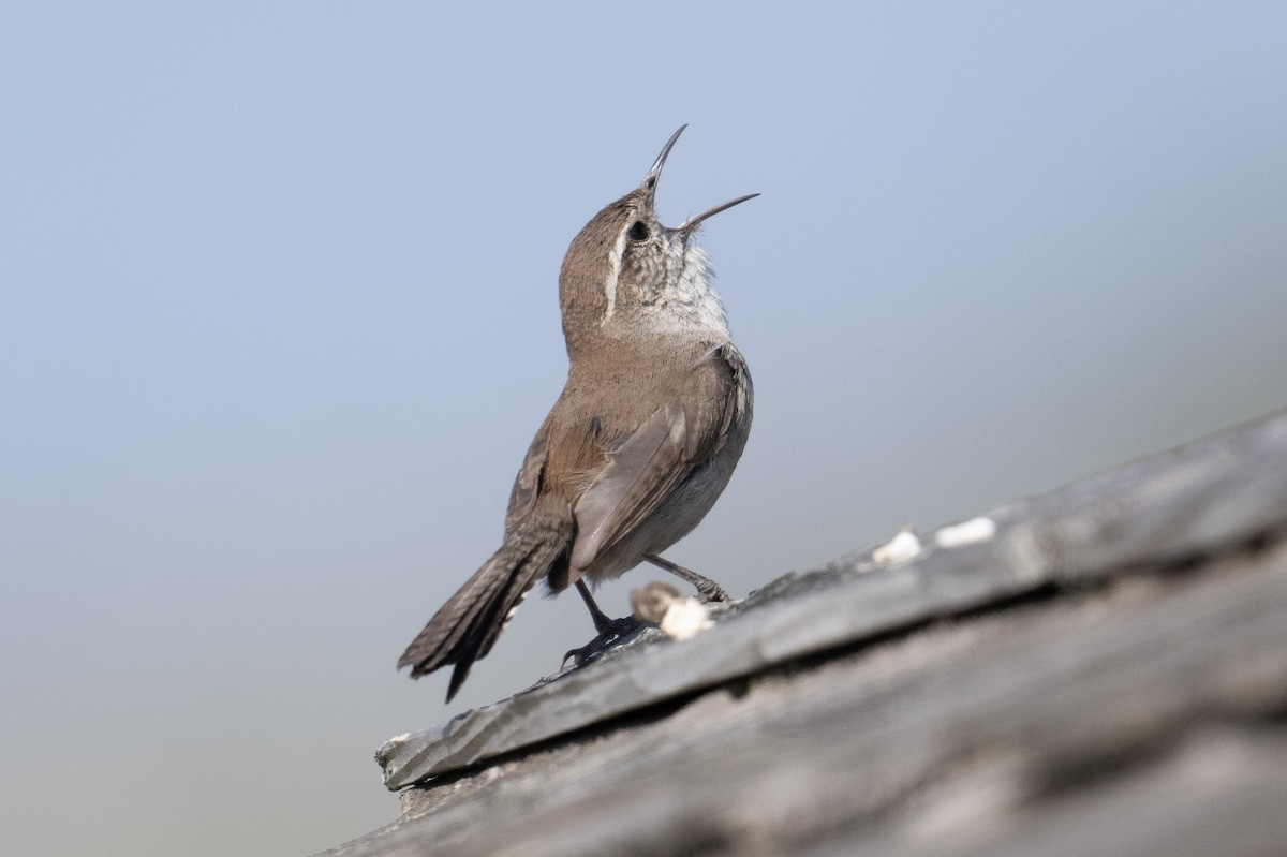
Q: how wide the bewick's wren seen at 614,427 is? Use a full sentence.
A: Width-wise, the bewick's wren seen at 614,427 comes in at 3.7 cm.
Q: real length of the bewick's wren seen at 614,427? Use a full sentence.
A: The longest measurement of the bewick's wren seen at 614,427 is around 12.3 cm.
